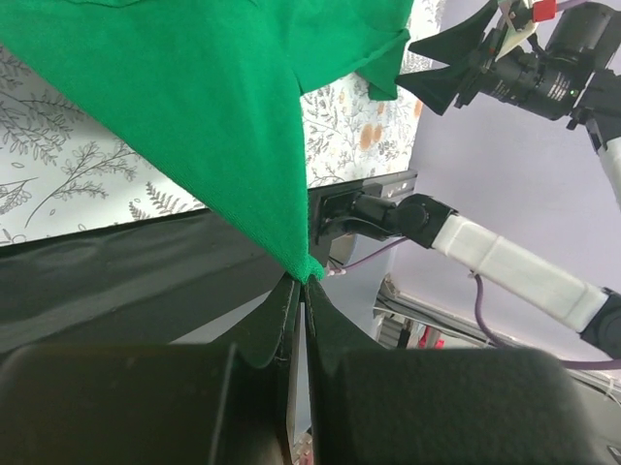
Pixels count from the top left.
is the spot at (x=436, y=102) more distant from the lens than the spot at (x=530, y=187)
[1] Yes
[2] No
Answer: [2] No
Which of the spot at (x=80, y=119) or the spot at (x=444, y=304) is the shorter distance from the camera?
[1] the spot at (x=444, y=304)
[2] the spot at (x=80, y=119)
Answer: [2] the spot at (x=80, y=119)
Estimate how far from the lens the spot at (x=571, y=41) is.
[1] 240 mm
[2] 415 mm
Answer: [2] 415 mm
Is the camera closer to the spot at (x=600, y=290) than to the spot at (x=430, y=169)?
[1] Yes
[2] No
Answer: [1] Yes
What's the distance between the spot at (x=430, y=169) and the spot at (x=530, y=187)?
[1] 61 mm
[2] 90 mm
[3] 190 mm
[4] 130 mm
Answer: [3] 190 mm
